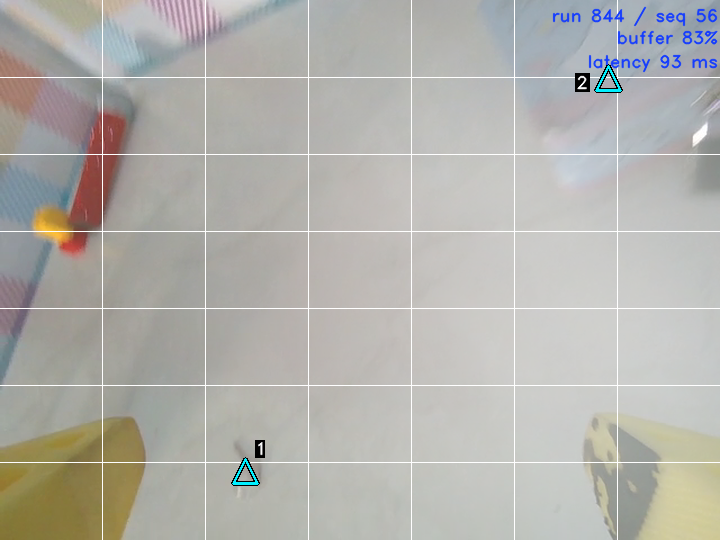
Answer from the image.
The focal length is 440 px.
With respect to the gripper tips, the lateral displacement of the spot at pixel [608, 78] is 12.8 cm right.
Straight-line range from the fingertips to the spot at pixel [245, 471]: 30.8 cm.
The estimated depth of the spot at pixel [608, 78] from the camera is 22.5 cm.
